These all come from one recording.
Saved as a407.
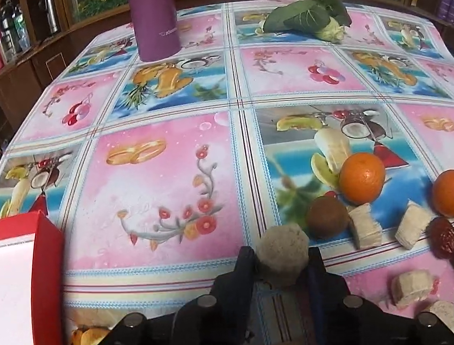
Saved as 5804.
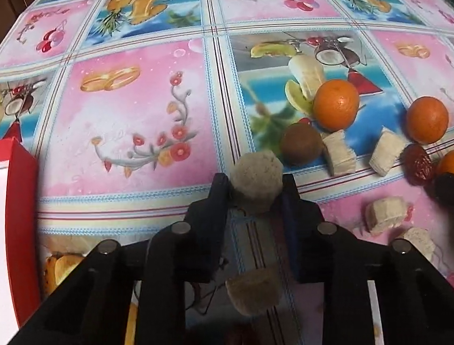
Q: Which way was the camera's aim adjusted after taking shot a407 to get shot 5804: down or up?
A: Down.
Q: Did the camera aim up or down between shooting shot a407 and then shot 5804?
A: Down.
